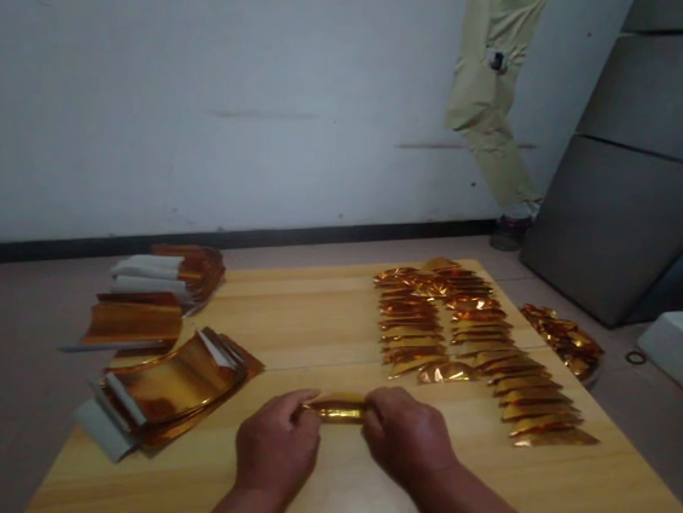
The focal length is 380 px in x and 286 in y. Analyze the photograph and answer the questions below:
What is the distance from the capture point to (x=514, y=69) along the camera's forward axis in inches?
54.37

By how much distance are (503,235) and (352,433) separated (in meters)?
1.673

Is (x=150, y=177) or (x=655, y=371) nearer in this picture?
(x=655, y=371)

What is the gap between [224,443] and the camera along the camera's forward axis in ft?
1.349

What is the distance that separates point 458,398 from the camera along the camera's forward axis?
1.440ft

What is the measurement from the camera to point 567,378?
1.510 ft

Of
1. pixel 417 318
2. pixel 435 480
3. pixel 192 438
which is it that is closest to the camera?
pixel 435 480

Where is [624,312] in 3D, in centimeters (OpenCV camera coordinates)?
(95.4, 24.6, 117.7)

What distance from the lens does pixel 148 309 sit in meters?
0.583

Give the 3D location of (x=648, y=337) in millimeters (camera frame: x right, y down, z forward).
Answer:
(978, 341, 1101)

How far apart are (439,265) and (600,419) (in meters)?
0.412

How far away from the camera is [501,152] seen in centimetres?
163.8

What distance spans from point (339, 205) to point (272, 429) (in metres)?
1.440

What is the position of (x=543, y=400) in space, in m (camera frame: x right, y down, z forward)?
(0.245, 0.233, 0.428)

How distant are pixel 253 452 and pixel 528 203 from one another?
1909 mm

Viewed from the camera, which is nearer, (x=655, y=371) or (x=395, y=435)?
(x=395, y=435)

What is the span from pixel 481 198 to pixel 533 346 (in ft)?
4.708

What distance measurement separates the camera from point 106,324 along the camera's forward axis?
0.594 metres

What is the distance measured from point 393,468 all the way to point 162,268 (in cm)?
45.8

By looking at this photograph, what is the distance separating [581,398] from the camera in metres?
0.427

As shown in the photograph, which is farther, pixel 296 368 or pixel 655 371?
pixel 655 371

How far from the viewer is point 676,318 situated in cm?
104.7

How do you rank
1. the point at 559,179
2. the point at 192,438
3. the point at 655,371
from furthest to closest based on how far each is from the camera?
the point at 559,179, the point at 655,371, the point at 192,438
